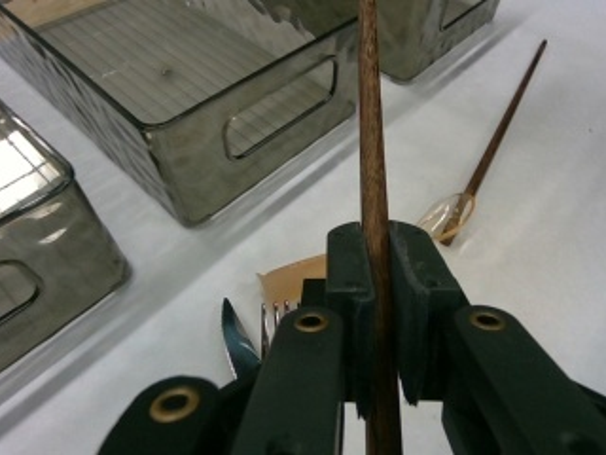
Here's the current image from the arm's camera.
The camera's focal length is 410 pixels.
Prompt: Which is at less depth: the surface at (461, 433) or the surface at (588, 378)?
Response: the surface at (461, 433)

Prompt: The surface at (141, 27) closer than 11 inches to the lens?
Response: nope

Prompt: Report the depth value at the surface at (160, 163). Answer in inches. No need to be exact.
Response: 8 inches

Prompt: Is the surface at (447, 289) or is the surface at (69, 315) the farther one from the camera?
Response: the surface at (69, 315)

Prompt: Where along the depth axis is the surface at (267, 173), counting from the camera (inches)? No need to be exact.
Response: 10 inches

